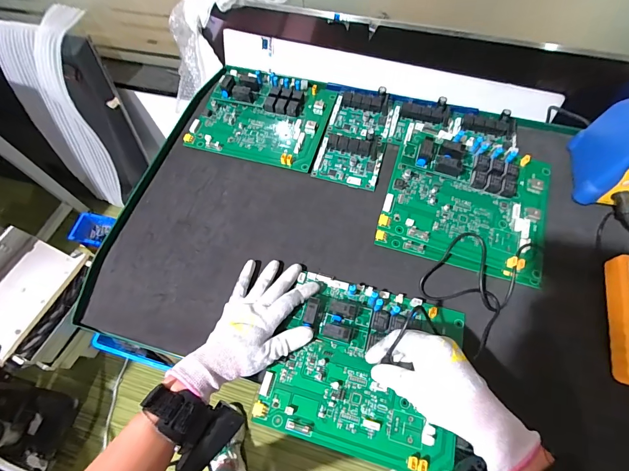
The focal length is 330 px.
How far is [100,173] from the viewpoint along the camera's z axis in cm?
128.2

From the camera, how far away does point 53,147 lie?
3.973ft

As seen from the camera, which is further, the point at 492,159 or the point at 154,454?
the point at 492,159

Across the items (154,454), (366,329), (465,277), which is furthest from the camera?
(465,277)

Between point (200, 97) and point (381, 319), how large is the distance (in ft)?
1.486

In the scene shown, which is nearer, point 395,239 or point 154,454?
point 154,454

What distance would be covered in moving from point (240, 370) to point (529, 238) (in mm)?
371

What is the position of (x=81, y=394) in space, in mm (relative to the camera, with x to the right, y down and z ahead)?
(-826, 564, 1180)

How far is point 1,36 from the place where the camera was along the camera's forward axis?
3.097 ft

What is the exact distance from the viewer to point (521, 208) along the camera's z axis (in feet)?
1.408

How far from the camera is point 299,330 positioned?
36.2 cm

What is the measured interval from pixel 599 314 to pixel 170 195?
1.886 ft

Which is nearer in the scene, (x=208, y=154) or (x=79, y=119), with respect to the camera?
(x=208, y=154)

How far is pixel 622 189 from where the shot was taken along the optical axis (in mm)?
420

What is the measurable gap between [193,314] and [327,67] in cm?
68.1

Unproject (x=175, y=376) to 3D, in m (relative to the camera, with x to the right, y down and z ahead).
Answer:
(-0.127, 0.128, 0.303)

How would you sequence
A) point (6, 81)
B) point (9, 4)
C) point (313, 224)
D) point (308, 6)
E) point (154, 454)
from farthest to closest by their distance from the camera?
point (9, 4) > point (6, 81) > point (308, 6) > point (313, 224) > point (154, 454)

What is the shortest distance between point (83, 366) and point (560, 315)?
143.2 centimetres

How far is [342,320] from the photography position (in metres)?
0.384

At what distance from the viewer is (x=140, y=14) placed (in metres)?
1.529

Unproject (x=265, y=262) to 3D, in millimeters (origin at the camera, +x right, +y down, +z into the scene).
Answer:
(-64, 34, 431)

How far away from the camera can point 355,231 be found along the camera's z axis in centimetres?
46.3

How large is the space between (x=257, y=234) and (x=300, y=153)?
141 millimetres
